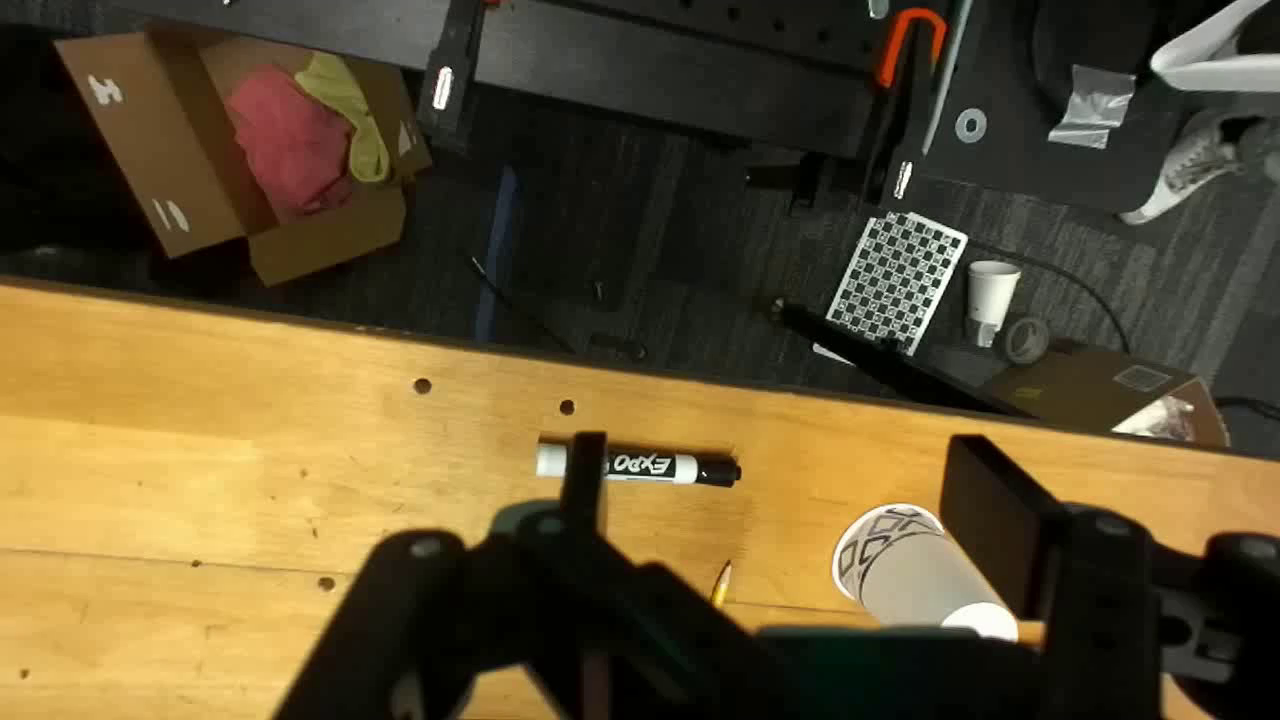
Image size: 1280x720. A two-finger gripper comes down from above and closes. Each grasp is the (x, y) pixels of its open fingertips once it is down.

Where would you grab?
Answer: [[672, 491], [681, 434]]

